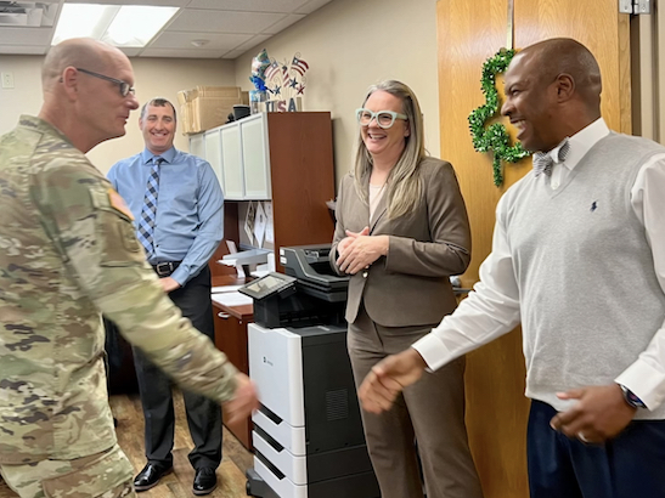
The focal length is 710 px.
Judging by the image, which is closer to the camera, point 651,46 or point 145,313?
point 145,313

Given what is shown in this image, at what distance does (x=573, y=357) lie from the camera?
1449mm

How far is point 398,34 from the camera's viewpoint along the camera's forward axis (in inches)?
144

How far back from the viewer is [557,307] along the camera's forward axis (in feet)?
4.80

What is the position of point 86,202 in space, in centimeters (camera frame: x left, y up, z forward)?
(46, 9, 132)

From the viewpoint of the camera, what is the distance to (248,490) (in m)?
3.09

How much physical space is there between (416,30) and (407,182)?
5.11 feet

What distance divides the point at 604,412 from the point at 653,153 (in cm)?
50

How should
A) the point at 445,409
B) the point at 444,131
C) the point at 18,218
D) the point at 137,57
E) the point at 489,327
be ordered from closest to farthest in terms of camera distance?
the point at 18,218
the point at 489,327
the point at 445,409
the point at 444,131
the point at 137,57

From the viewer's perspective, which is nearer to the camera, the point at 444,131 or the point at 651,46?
the point at 651,46

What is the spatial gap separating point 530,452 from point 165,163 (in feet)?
7.32

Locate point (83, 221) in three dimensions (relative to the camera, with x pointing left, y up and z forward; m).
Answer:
(0.47, 0.05, 1.32)

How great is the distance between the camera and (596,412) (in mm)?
1268

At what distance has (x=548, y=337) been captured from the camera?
1.49 metres

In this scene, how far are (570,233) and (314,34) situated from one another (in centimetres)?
350

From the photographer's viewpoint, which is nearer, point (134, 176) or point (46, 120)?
point (46, 120)

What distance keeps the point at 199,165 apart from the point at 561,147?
2.13m

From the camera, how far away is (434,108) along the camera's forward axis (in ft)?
11.2

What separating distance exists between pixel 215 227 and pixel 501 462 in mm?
1596

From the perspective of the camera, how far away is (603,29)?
1875 millimetres

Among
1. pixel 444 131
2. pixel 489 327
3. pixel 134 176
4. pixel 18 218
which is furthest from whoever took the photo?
pixel 134 176

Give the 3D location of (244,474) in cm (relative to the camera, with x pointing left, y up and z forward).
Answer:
(42, -107, 334)

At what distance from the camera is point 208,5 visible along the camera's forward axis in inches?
167
